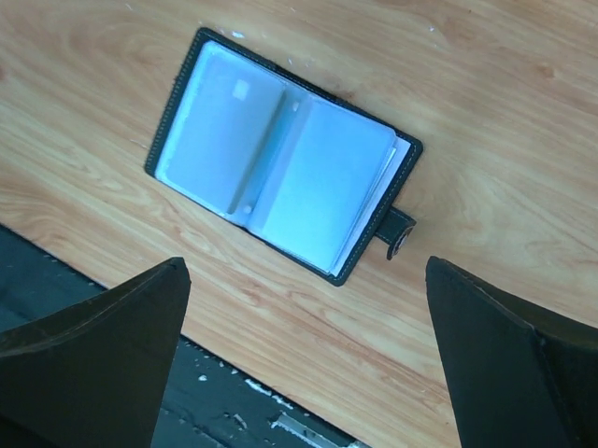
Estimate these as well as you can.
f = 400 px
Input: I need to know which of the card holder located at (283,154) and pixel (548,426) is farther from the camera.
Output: The card holder located at (283,154).
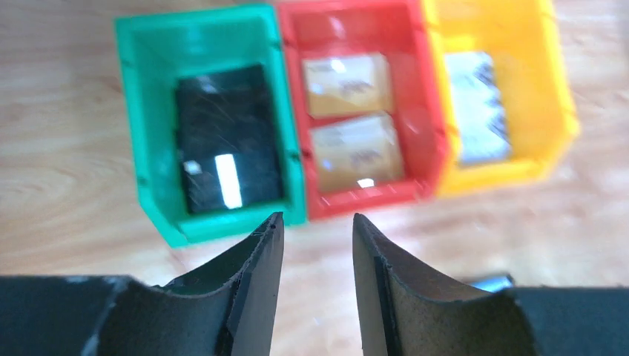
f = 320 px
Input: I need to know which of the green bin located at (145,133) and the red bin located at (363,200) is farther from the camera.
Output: The red bin.
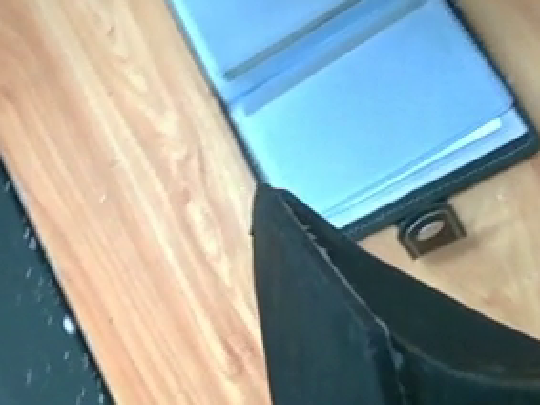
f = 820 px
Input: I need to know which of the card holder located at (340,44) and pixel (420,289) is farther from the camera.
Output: The card holder located at (340,44).
